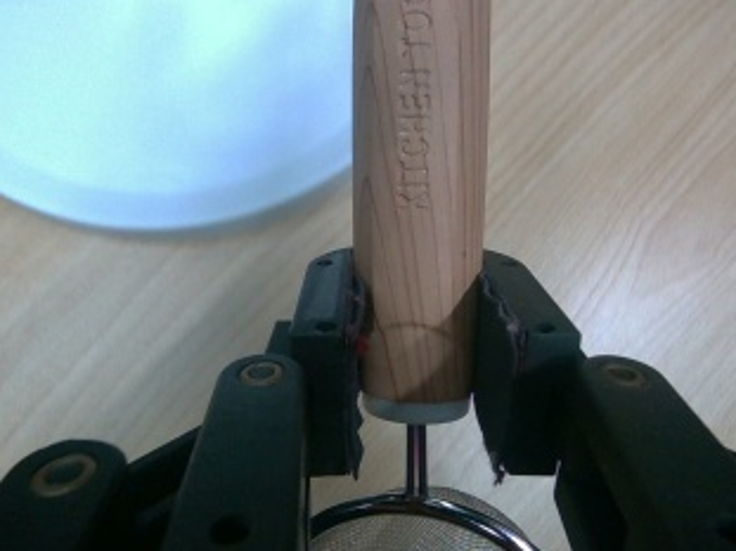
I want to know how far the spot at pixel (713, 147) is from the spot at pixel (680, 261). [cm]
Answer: Roughly 4.8 centimeters.
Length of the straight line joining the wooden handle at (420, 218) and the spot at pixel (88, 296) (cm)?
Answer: Roughly 13.5 centimeters.
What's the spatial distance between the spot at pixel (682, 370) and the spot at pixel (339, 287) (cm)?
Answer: Roughly 14.5 centimeters.
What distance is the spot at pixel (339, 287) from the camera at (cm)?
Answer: Roughly 8.9 centimeters.
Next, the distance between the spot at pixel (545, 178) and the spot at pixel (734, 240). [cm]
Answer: Roughly 7.2 centimeters.
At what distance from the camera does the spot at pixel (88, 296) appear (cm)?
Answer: Roughly 17.2 centimeters.
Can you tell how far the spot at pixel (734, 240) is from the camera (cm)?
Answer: Roughly 18.6 centimeters.
